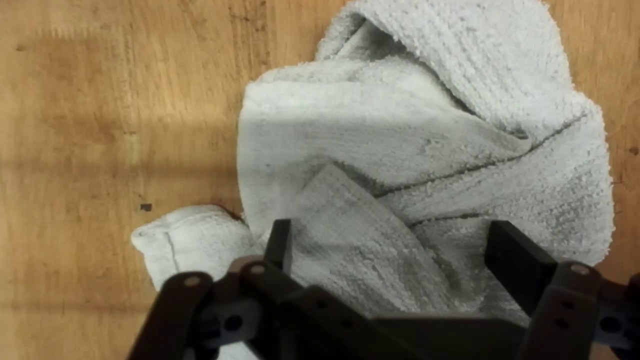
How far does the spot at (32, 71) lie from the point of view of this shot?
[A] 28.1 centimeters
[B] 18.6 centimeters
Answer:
[B] 18.6 centimeters
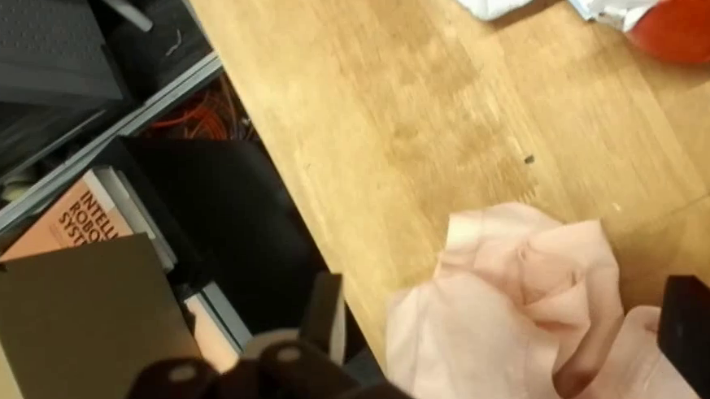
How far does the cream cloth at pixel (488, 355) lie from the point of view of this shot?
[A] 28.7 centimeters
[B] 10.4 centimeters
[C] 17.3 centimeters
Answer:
[A] 28.7 centimeters
